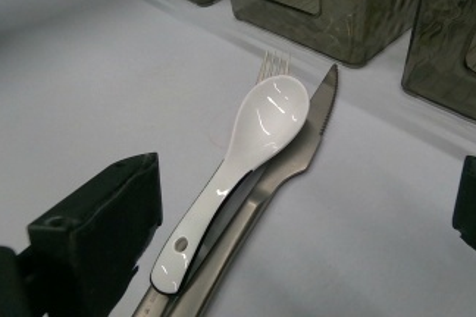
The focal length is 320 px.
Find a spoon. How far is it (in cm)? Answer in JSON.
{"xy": [271, 116], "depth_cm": 18.9}
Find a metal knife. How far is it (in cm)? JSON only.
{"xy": [288, 165], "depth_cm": 18.1}
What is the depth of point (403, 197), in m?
0.160
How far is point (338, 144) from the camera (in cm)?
18.8
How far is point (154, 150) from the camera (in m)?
0.203
